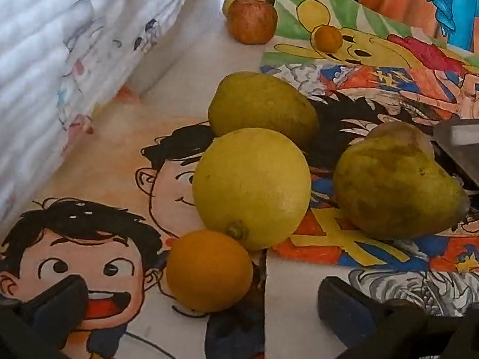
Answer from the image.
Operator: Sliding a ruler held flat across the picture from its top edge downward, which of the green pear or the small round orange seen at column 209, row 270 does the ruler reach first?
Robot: The green pear
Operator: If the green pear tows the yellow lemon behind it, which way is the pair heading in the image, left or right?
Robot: Right
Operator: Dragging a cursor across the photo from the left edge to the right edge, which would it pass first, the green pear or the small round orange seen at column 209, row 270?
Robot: The small round orange
